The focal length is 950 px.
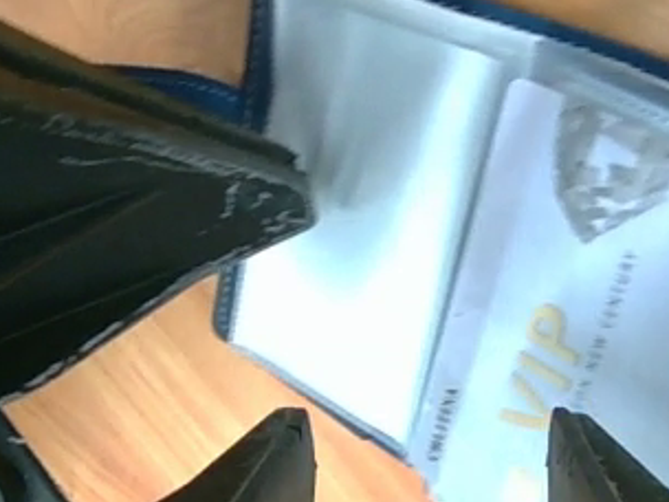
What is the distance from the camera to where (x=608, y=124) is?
0.153m

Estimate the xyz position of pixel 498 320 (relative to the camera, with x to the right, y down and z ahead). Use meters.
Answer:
(0.031, 0.013, 0.176)

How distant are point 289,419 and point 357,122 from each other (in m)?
0.083

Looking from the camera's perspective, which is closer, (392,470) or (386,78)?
(386,78)

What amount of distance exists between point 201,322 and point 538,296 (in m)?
0.121

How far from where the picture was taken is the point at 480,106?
0.583 feet

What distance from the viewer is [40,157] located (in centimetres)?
17.2

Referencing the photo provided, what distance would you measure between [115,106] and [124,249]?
1.12 inches

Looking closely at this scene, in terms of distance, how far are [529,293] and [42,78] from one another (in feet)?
0.322

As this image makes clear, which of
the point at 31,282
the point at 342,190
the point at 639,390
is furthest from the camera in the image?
the point at 342,190

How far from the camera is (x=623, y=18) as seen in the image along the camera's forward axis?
16.4cm

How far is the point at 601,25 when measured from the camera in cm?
16.7

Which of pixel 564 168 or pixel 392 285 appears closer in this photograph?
pixel 564 168

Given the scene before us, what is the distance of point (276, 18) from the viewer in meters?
0.215

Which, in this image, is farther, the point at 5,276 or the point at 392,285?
the point at 392,285

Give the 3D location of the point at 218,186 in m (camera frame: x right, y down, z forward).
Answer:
(-0.022, -0.013, 0.191)

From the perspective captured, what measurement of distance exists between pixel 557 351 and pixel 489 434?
2.4cm

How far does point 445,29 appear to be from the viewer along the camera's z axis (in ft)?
0.602

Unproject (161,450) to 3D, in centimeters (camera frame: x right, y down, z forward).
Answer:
(-5.2, 6.1, 29.1)

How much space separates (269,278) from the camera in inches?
8.92

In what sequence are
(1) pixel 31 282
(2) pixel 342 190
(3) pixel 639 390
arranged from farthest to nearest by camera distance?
(2) pixel 342 190 → (1) pixel 31 282 → (3) pixel 639 390

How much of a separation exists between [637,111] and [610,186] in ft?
0.043

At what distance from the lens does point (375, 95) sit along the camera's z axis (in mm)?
197
